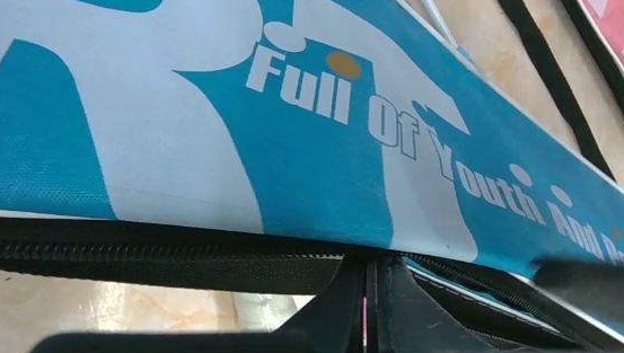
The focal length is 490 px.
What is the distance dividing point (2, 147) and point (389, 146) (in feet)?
0.298

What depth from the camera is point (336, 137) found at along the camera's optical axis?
13.2 centimetres

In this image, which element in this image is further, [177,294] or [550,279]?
[177,294]

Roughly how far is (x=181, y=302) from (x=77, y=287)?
1.79 inches

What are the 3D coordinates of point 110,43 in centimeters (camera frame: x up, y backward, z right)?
(2.9, -11.5, -4.4)

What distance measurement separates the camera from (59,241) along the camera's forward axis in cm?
9.9

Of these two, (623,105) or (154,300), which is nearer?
(154,300)

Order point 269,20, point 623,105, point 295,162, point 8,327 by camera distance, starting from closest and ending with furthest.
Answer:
point 295,162 < point 269,20 < point 8,327 < point 623,105

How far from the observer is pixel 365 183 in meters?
0.127

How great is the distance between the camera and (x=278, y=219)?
11.0 cm

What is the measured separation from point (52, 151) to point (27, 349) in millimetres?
166

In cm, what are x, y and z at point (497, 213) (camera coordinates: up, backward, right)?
(-1.3, -15.9, 6.3)

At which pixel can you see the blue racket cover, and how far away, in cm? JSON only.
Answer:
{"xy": [340, 144], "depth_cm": 13.1}

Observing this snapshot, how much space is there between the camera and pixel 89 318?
231 millimetres

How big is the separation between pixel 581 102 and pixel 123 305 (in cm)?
32.2

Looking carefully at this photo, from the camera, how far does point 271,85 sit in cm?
13.1

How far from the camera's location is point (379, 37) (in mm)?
174

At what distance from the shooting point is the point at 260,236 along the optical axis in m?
0.107
